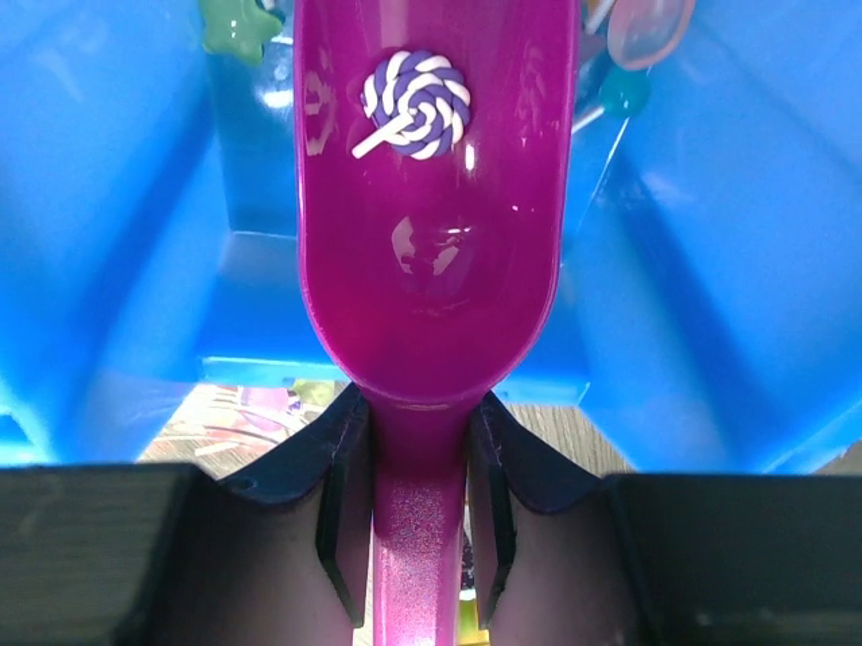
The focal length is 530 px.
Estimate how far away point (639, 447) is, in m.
0.159
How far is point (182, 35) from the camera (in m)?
0.134
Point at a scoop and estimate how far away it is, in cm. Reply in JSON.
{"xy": [428, 256], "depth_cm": 13.1}
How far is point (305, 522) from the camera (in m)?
0.052
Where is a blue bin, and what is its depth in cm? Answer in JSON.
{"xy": [702, 335], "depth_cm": 13.9}
